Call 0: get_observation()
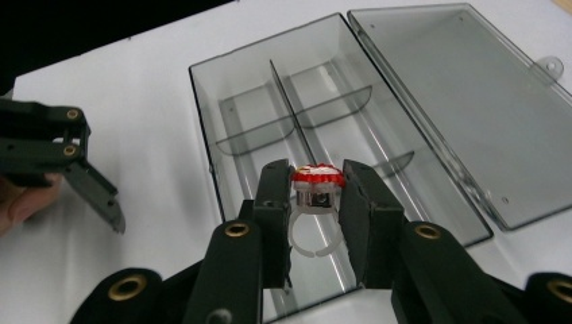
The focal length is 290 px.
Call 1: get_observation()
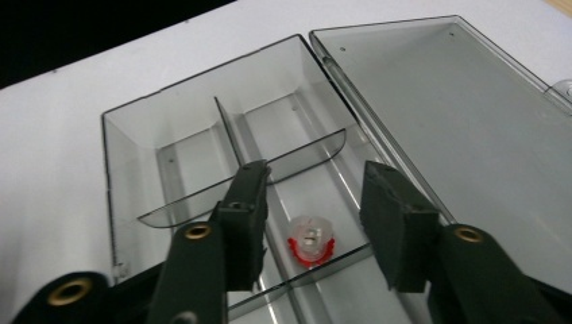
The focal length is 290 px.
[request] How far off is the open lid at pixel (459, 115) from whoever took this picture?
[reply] roughly 7.0 inches
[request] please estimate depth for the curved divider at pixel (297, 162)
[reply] roughly 6.6 inches
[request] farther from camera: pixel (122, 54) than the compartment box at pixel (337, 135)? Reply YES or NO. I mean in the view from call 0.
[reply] YES
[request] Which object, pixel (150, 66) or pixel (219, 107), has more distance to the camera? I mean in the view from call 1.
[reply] pixel (150, 66)
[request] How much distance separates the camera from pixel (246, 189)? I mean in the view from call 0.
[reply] roughly 8.5 inches
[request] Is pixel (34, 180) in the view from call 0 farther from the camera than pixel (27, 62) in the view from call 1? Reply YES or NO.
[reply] NO
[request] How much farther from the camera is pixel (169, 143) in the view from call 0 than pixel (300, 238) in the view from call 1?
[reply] 4.0 inches
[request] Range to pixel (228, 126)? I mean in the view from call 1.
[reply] roughly 7.1 inches
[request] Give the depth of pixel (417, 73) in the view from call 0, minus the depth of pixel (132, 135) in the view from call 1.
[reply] 2.0 inches
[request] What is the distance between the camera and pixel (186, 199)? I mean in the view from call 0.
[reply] roughly 8.8 inches
